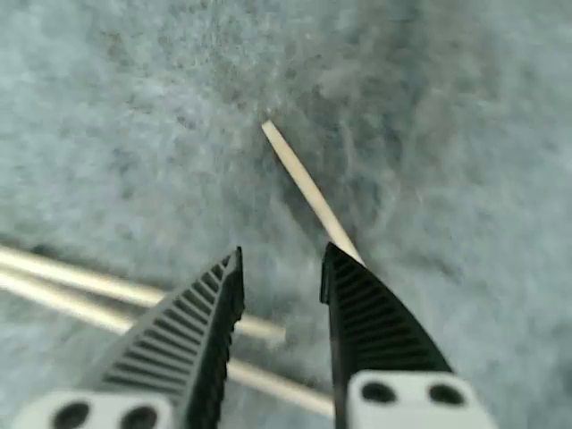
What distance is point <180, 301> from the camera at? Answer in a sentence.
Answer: It's about 10.2 centimeters away.
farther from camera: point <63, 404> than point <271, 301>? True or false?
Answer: false
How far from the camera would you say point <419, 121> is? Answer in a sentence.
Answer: Its depth is about 15.3 centimeters.
